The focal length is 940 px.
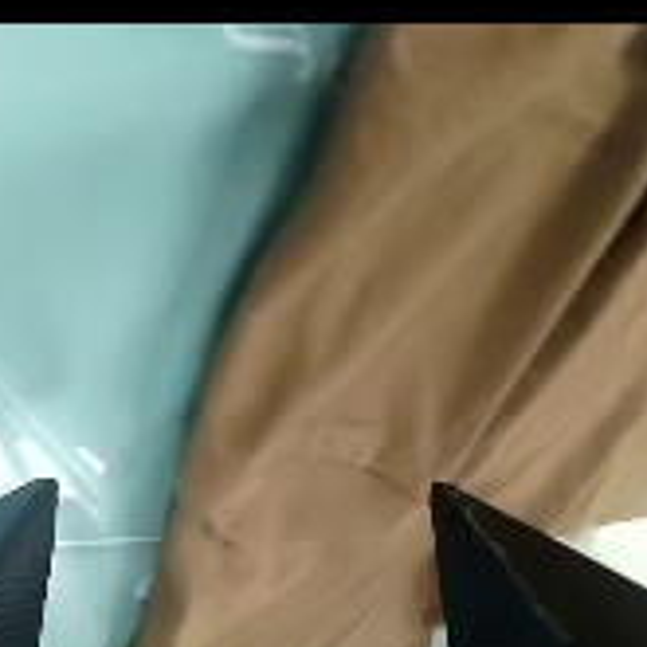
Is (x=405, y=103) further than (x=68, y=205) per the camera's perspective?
Yes

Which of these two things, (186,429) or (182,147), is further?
(186,429)

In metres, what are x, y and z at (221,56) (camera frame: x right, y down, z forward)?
(-0.019, -0.049, 0.176)

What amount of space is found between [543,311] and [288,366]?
12.2 cm

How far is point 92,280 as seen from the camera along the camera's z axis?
18.1 centimetres

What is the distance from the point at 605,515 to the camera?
55.2 cm

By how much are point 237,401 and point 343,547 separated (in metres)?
0.111

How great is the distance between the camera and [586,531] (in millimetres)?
539

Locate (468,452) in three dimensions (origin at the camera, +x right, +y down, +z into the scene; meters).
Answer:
(0.053, 0.048, 0.351)

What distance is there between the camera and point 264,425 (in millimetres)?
246

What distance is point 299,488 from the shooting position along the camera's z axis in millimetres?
280

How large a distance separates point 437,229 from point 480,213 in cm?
1.9

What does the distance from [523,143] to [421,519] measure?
0.156 m

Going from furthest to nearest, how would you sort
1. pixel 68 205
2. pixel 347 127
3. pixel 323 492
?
1. pixel 323 492
2. pixel 347 127
3. pixel 68 205

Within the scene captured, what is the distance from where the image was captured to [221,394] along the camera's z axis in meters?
0.227

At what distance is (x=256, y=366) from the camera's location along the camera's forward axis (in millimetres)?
232

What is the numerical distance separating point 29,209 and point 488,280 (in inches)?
6.60

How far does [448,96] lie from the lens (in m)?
0.232

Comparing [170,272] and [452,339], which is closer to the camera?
[170,272]

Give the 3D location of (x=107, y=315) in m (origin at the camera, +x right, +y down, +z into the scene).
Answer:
(-0.044, -0.002, 0.189)

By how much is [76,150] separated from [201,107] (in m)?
0.027

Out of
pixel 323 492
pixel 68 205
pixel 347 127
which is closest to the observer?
pixel 68 205

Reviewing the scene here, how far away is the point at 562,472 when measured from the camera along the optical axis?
1.472 feet
